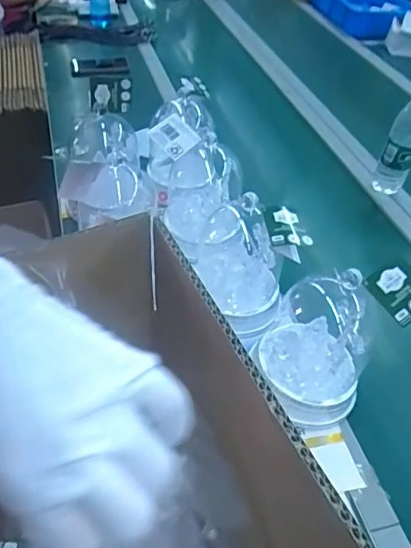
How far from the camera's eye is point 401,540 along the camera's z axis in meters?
0.576

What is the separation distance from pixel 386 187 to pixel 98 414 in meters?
1.024

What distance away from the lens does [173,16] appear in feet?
7.167

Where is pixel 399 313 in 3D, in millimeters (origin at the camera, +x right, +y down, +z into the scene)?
(225, 46, 580)

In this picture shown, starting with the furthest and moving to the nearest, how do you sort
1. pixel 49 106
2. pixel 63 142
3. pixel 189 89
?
pixel 49 106 > pixel 63 142 > pixel 189 89

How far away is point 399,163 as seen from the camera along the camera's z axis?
1.031 metres

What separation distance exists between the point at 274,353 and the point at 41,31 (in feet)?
4.478

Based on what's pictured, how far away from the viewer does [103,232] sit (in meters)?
0.347

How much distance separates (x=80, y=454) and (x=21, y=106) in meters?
1.215

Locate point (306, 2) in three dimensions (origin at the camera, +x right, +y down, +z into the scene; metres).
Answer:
(0.424, -1.145, 2.057)

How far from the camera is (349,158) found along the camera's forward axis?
118.2 centimetres

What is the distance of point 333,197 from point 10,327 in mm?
1095

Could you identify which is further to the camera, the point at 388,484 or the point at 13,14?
the point at 13,14

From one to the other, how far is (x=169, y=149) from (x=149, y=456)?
2.053ft

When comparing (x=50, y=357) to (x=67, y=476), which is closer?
(x=67, y=476)

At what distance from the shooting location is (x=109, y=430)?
7.87 inches

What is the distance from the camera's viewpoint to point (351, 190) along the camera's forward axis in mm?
1194

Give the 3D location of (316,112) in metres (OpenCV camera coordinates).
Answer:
(0.297, -0.434, 1.319)

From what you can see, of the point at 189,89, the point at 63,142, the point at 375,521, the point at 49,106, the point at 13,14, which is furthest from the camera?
the point at 13,14

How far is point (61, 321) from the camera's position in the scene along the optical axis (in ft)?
0.735

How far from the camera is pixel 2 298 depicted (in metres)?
0.224

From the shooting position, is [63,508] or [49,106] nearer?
[63,508]

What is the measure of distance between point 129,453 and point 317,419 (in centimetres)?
49.8
